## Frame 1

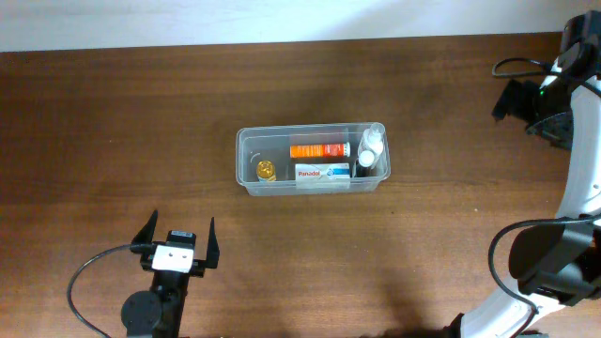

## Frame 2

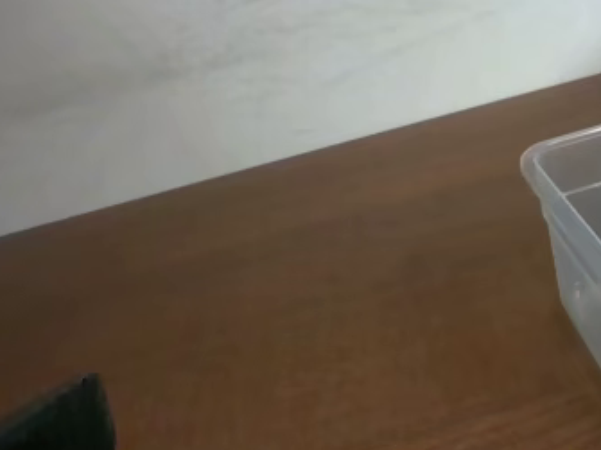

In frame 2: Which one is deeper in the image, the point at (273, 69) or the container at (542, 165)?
The point at (273, 69)
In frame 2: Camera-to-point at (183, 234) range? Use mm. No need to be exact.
Approx. 559 millimetres
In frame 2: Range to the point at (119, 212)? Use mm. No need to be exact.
Approx. 643 millimetres
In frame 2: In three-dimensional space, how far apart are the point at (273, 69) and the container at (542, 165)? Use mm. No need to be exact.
Approx. 353 millimetres
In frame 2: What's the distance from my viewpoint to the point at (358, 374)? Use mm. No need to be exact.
Approx. 342 millimetres
